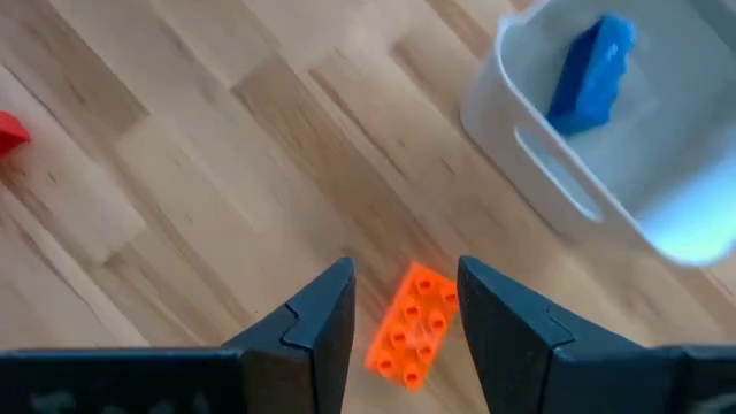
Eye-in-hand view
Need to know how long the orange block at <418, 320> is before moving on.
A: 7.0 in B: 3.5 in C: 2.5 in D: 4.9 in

C

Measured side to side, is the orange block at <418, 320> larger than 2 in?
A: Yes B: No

B

